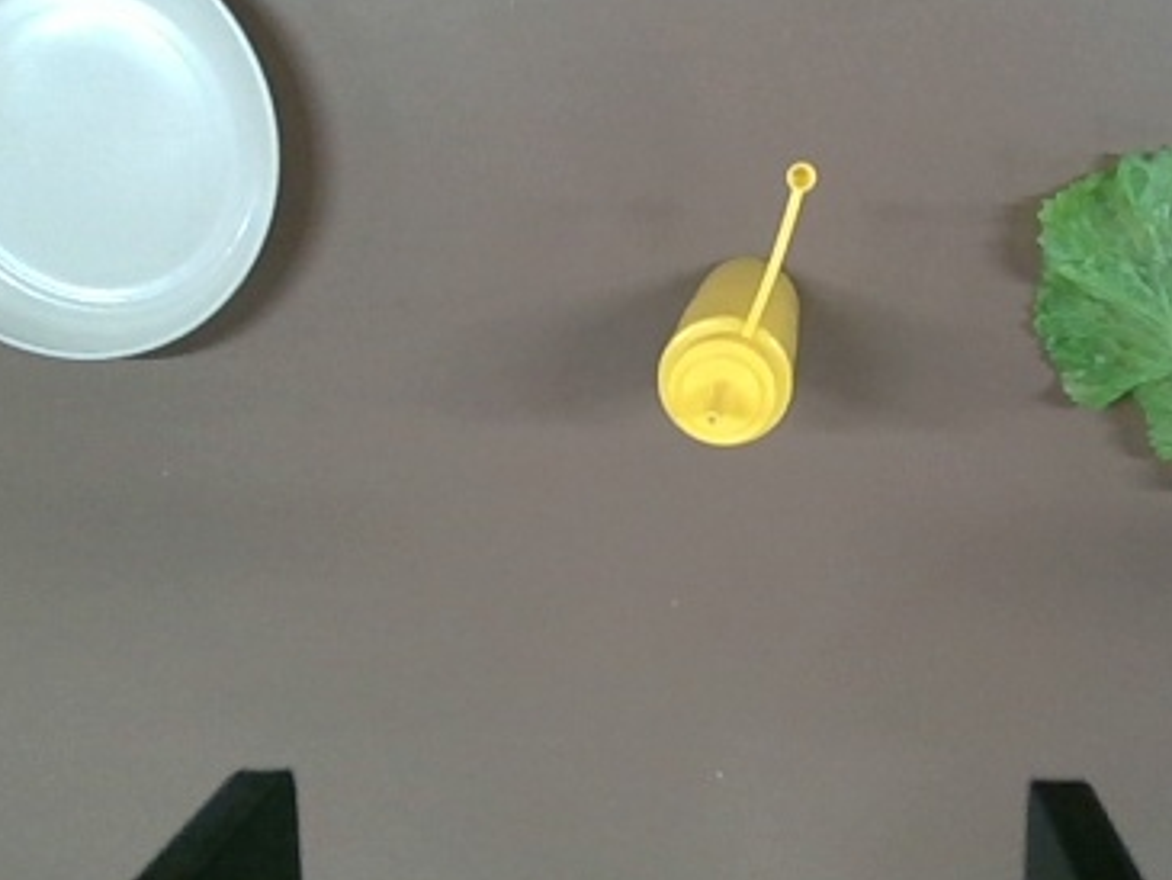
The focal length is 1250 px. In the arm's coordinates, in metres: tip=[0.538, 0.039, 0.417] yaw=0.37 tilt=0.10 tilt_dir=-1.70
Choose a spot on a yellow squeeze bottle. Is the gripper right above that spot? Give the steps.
Yellow squeeze bottle: pixel (724, 380)
Where the gripper would land: (756, 369)
Error right in the image ≈ -0.011 m
Error up in the image ≈ -0.003 m
Image right, in the arm's axes = (cos(yaw), sin(yaw)) = (cos(0.37), sin(0.37)) = (0.932, 0.362)
Image up, in the arm's axes = (-sin(yaw), cos(yaw)) = (-0.362, 0.932)
Move = error right · image right + error up · image up = -0.011 · (0.932, 0.362) + (-0.003) · (-0.362, 0.932) = (-0.009, -0.007) m
Target = tip + move = (0.538, 0.039) + (-0.009, -0.007) = (0.529, 0.032) m
Length of the move = √((-0.009)² + (-0.007)²) = 0.011 m
Lined up (within 0.02 m)? 0.011 < 0.02, so yes
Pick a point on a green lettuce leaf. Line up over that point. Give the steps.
Green lettuce leaf: pixel (1167, 261)
Where the gripper would land: (756, 369)
Error right in the image ≈ 0.175 m
Error up in the image ≈ 0.019 m
Image right, in the arm's axes = (cos(yaw), sin(yaw)) = (cos(0.37), sin(0.37)) = (0.932, 0.362)
Image up, in the arm's axes = (-sin(yaw), cos(yaw)) = (-0.362, 0.932)
Move = error right · image right + error up · image up = 0.175 · (0.932, 0.362) + 0.019 · (-0.362, 0.932) = (0.156, 0.081) m
Target = tip + move = (0.538, 0.039) + (0.156, 0.081) = (0.694, 0.120) m
Length of the move = √(0.156² + 0.081²) = 0.176 m
Lined up before moving (within 0.02 m)? 0.176 ≥ 0.02, so no
